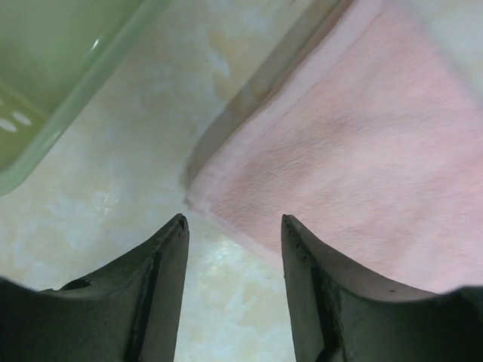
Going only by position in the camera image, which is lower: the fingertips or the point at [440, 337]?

The point at [440, 337] is lower in the camera image.

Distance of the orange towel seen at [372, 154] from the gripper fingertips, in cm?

That's about 12.5 cm.

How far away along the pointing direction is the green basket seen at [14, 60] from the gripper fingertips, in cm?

I'd say 7.2 cm.

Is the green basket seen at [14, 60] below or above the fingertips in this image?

In the image, the green basket seen at [14, 60] is above the fingertips.

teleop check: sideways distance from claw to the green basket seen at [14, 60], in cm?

Estimate: 11.3 cm left.

